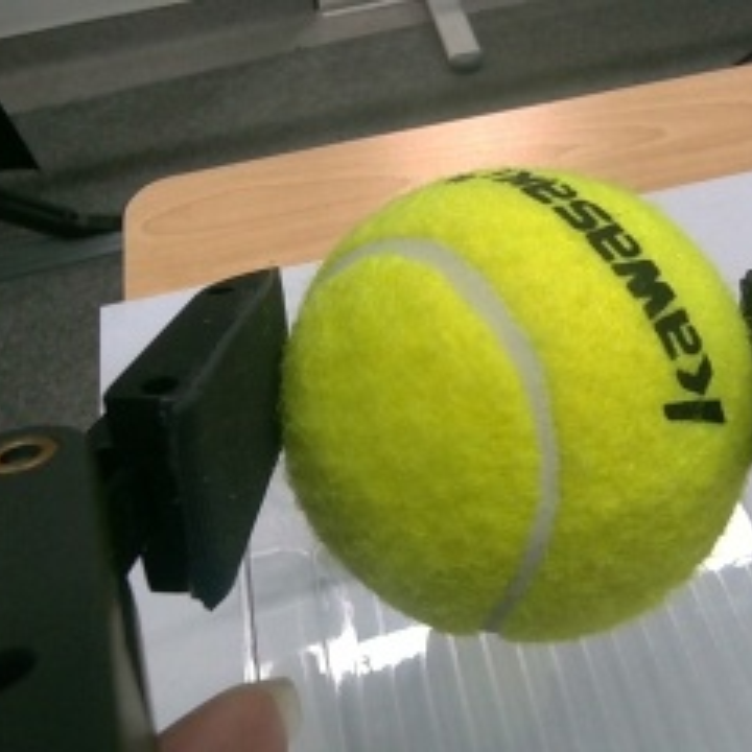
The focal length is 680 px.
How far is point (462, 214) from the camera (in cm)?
7.1
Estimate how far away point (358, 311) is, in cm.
7.1
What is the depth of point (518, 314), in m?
0.064
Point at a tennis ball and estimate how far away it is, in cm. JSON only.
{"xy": [518, 368], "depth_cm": 6.3}
